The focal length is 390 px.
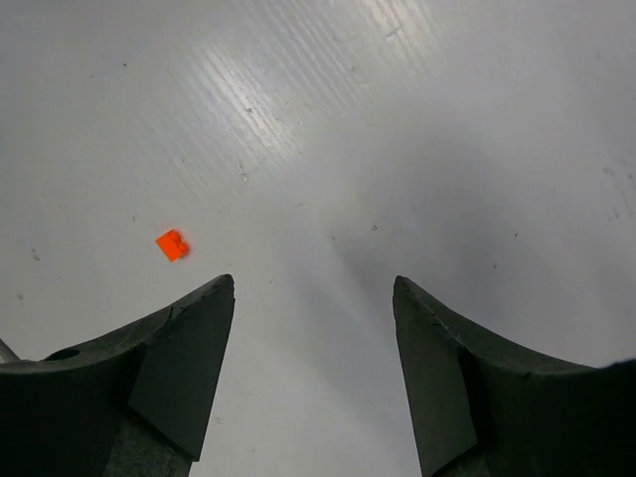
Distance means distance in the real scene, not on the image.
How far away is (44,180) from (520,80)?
267mm

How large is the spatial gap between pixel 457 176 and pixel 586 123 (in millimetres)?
59

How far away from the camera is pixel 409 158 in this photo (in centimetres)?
19.0

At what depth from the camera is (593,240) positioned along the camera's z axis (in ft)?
0.612

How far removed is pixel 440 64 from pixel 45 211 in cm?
24.6

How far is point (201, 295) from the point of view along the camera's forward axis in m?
0.119

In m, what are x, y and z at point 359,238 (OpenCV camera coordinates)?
(0.018, 0.001, 0.209)

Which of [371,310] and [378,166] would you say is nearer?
[378,166]

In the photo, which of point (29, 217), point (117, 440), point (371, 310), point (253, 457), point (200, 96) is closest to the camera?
point (117, 440)

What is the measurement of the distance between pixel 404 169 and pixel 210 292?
114mm

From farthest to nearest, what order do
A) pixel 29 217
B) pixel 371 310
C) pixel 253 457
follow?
pixel 253 457 > pixel 29 217 > pixel 371 310

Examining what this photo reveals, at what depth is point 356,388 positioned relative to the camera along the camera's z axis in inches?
9.50

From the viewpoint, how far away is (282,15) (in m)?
0.180

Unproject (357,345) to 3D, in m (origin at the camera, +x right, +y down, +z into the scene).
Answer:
(0.018, 0.064, 0.231)

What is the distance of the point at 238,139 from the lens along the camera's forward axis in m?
0.203

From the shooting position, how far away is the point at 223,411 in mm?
270

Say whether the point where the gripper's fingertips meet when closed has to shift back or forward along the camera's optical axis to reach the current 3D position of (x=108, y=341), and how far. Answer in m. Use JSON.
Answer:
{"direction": "back", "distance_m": 0.064}

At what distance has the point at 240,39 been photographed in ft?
0.613

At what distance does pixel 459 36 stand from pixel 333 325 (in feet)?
0.530

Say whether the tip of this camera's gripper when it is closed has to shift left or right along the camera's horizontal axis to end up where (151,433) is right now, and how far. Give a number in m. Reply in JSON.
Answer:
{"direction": "left", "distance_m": 0.032}

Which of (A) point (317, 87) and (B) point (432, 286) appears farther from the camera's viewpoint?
(B) point (432, 286)

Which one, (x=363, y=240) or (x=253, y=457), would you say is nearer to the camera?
(x=363, y=240)

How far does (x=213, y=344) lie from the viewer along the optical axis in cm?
12.4

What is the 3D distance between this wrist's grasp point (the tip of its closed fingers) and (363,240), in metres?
0.067

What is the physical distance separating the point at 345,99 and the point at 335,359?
0.488ft

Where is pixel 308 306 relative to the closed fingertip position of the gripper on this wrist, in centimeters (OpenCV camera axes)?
(-0.5, 2.2, 7.9)

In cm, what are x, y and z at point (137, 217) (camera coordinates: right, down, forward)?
(-11.2, -1.2, 23.1)
